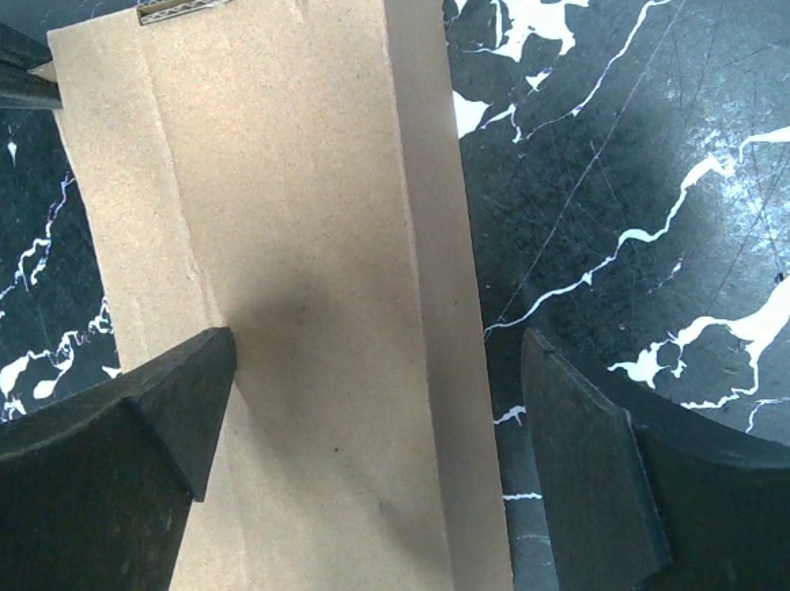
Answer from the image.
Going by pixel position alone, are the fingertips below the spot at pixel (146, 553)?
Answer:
no
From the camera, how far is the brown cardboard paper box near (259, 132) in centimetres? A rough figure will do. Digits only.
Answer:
13
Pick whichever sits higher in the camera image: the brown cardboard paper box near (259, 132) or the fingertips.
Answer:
the brown cardboard paper box near (259, 132)
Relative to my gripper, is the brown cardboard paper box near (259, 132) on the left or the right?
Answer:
left
